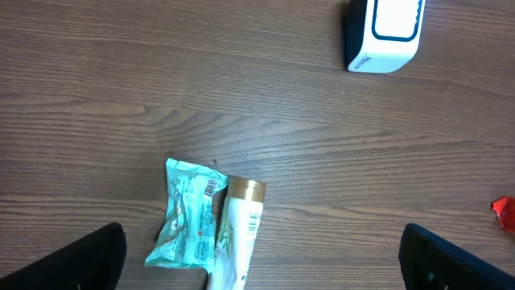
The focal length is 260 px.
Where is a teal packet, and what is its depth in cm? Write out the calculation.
Location: (183, 250)
Edges: (178, 267), (200, 165)
Apparent span = √((200 − 178)² + (267 − 165)²) = 104 px
True span ≈ 12.4 cm
Distance = focal length × true span / apparent span = 260 × 12.4 / 104 = 31.0 cm
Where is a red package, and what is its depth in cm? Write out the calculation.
Location: (503, 205)
Edges: (502, 197), (502, 228)
Apparent span = 228 − 197 = 31 px
True span ≈ 5.1 cm
Distance = focal length × true span / apparent span = 260 × 5.1 / 31 = 42.8 cm
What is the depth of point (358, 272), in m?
0.38
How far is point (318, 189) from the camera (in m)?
0.38
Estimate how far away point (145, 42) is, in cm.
35.5
